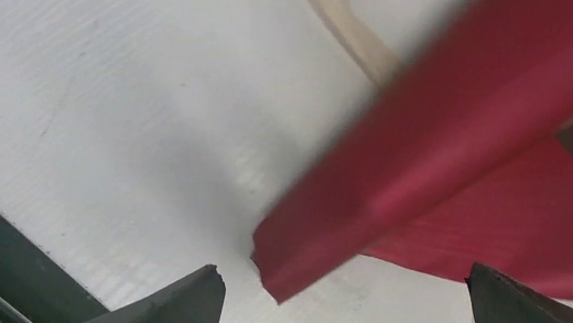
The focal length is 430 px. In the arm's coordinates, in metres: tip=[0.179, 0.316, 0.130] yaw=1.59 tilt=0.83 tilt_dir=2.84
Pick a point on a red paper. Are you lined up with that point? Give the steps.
Red paper: at (570, 27)
Going straight down, the gripper lands at: (296, 241)
Offset right in the picture ≈ 0.112 m
Offset up in the picture ≈ 0.100 m
Picture right, in the arm's axes = (cos(yaw), sin(yaw)) = (cos(1.59), sin(1.59)) = (-0.019, 1.000)
Picture up, in the arm's axes = (-sin(yaw), cos(yaw)) = (-1.000, -0.019)
Move = offset right · picture right + offset up · picture up = 0.112 · (-0.019, 1.000) + 0.100 · (-1.000, -0.019) = (-0.102, 0.110) m
Target = tip + move = (0.179, 0.316) + (-0.102, 0.110) = (0.077, 0.426) m
Distance to move = √((-0.102)² + 0.110²) = 0.150 m
Lined up (within 0.02 m)? 0.150 ≥ 0.02, so no
